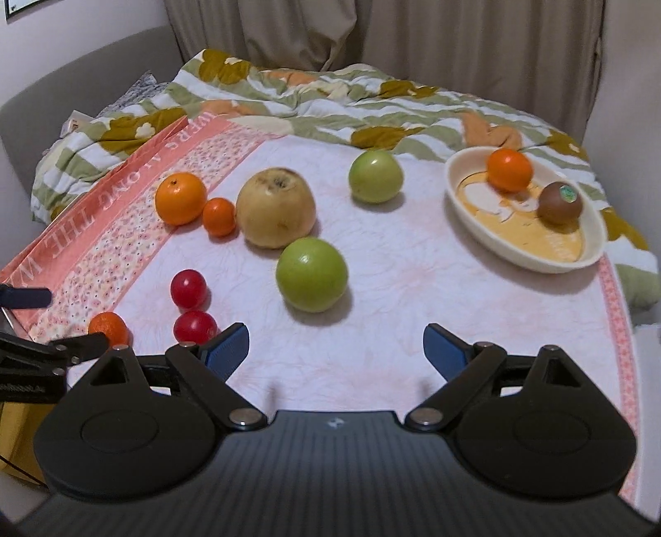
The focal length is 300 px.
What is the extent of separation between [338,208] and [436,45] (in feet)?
4.169

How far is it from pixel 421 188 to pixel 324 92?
878mm

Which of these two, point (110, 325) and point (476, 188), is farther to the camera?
point (476, 188)

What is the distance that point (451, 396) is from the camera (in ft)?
0.211

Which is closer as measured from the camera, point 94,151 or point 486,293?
point 486,293

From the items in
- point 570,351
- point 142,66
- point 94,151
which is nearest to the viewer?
point 570,351

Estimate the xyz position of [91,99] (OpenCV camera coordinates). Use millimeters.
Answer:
(-1064, -679, 900)

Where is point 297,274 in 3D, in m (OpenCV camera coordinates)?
(-0.025, 0.013, 0.205)

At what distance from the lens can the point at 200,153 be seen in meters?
0.414

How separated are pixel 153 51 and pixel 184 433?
180.7 cm

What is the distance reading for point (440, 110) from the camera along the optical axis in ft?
3.052

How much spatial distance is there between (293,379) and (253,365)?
3.0 cm

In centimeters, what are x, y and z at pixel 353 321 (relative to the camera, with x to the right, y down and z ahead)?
(1.4, 5.0, 22.5)

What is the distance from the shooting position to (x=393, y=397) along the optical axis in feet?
0.600

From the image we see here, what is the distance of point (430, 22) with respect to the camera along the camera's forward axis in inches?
40.09

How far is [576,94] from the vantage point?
91.1 centimetres

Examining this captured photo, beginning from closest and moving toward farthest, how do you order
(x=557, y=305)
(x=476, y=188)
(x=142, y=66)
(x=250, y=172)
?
(x=557, y=305) < (x=476, y=188) < (x=250, y=172) < (x=142, y=66)

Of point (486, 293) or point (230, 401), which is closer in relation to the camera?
point (230, 401)

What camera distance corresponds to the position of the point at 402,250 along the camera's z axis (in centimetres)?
27.2

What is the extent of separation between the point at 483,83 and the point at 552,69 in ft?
1.194

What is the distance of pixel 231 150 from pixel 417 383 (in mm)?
384

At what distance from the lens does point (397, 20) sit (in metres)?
1.054

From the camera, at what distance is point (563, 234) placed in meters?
0.273
